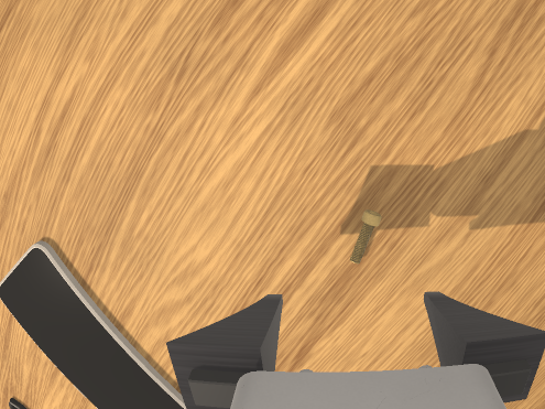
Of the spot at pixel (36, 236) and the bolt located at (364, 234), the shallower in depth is the bolt located at (364, 234).
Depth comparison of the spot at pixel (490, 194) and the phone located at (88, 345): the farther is the phone located at (88, 345).
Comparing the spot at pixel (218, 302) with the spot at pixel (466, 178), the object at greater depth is the spot at pixel (218, 302).
